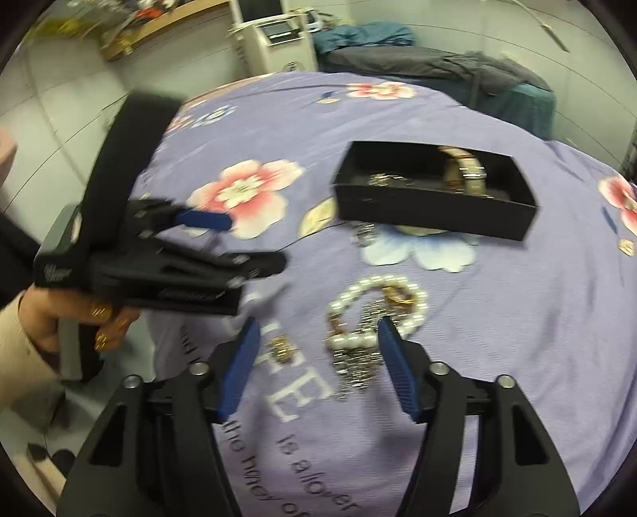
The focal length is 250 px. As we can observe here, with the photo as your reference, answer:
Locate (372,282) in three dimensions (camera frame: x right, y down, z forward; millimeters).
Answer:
(40, 19, 175)

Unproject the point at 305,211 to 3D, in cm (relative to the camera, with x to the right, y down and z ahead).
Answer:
(-1.2, -4.7, 24.8)

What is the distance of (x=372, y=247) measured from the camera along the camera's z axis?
0.206m

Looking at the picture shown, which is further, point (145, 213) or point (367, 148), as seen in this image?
point (367, 148)

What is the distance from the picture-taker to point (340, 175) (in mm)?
226

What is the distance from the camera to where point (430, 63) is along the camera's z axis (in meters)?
0.684

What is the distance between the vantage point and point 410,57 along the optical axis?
78.9cm

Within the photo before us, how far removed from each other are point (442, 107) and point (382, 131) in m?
0.197

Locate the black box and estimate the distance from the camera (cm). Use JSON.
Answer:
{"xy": [433, 203], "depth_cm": 18.6}

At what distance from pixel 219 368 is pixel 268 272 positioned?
87mm

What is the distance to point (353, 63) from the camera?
1.131 m

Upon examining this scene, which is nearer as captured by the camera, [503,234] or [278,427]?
[278,427]

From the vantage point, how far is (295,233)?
0.756ft

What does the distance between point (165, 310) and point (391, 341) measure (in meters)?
0.107

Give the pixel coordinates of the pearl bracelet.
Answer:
(378, 306)

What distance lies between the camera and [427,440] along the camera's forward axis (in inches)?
1.81

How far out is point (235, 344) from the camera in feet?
0.302

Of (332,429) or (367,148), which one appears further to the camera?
(367,148)

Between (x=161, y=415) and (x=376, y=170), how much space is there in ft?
0.975
